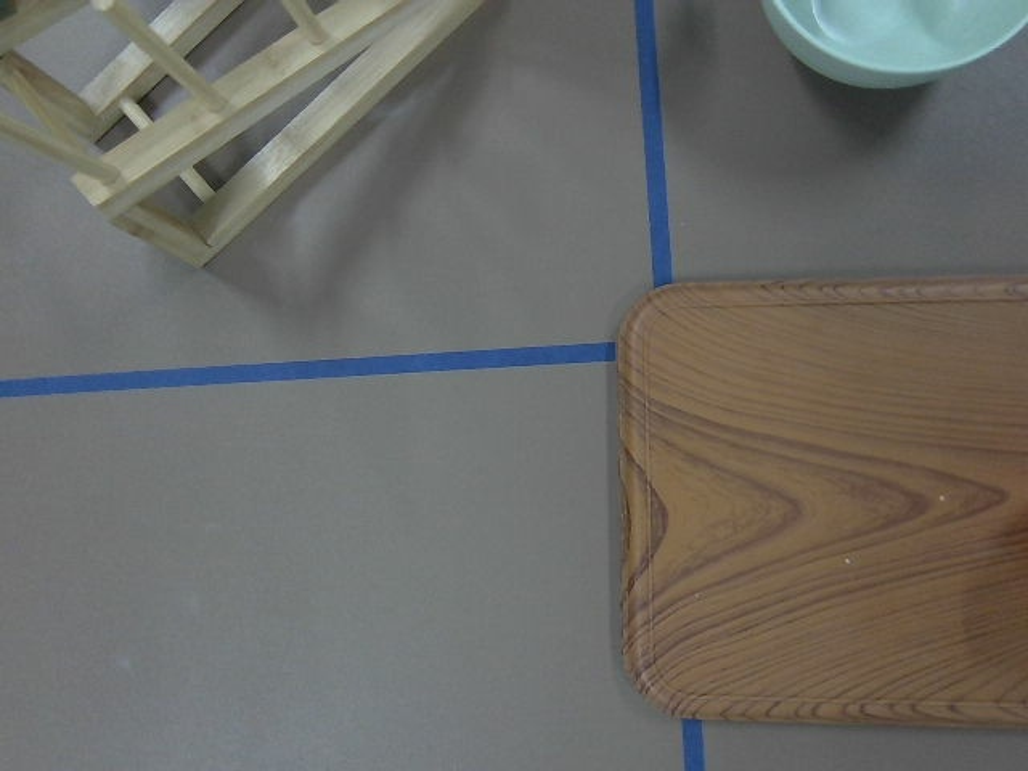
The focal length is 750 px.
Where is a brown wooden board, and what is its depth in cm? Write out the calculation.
Position in the image: (836, 513)
Edges: (822, 283), (822, 722)
Apparent size = 722 - 283 = 439 px
Real size ~ 21.1 cm
Distance = focal length * real size / apparent size = 750 * 21.1 / 439 = 36.0 cm
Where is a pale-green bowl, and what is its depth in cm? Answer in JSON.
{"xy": [882, 31], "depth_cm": 38.2}
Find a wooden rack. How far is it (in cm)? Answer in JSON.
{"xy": [211, 114], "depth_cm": 33.2}
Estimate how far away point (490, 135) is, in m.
0.405
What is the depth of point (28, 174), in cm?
43.1
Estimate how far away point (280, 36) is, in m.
0.420
